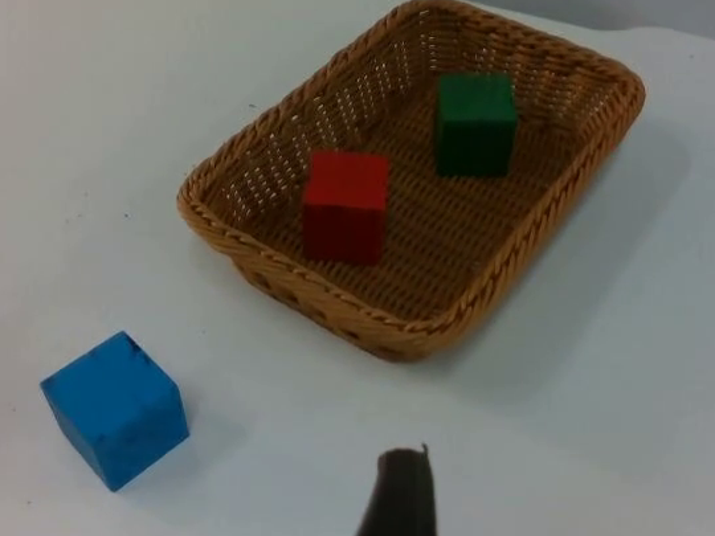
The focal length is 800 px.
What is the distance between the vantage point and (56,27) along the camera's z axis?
70.3 centimetres

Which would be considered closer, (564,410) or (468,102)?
(564,410)

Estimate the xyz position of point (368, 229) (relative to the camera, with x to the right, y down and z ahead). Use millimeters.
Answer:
(7, -23, 486)

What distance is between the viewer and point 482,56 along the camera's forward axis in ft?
2.013

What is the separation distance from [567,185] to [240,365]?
0.731 ft

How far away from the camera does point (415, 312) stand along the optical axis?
485mm

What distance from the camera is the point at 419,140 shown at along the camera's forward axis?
0.593 meters

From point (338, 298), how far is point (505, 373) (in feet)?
0.383

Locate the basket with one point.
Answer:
(383,330)

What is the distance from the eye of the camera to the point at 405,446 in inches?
17.24

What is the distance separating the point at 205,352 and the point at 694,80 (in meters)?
0.462

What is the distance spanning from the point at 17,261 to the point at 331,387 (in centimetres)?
22.4

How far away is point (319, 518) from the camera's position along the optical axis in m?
0.410

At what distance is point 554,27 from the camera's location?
71.9 centimetres

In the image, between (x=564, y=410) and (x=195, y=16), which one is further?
(x=195, y=16)

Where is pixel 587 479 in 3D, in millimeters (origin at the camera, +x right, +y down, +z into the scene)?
(122, 112, 428)

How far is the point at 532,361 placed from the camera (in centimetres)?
47.8

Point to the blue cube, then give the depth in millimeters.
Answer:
(115, 408), 395 millimeters

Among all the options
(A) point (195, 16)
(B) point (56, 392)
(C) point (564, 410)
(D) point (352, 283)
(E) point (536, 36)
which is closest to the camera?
(B) point (56, 392)
